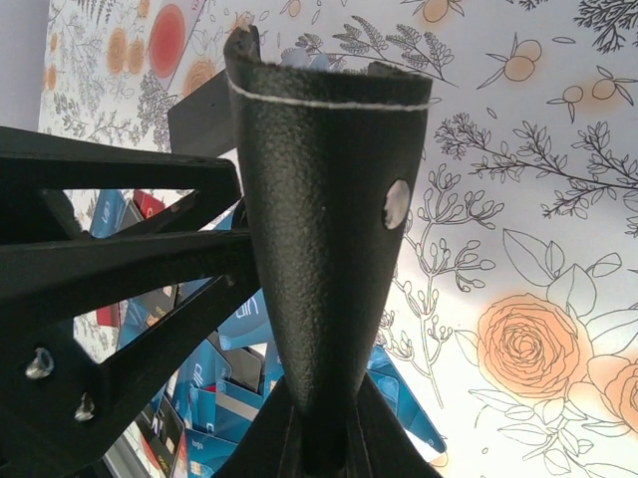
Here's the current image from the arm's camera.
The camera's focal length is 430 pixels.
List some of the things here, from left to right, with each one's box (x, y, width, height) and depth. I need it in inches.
1. black box: [167, 71, 69, 86], 11.6 in
2. blue card packet: [185, 429, 52, 49], 11.2 in
3. blue card packet: [189, 387, 27, 47], 11.6 in
4. blue card packet: [214, 380, 49, 62], 10.5 in
5. blue card packet: [217, 290, 56, 61], 10.3 in
6. blue card packet: [262, 341, 22, 59], 9.7 in
7. blue card packet: [368, 346, 78, 107], 7.6 in

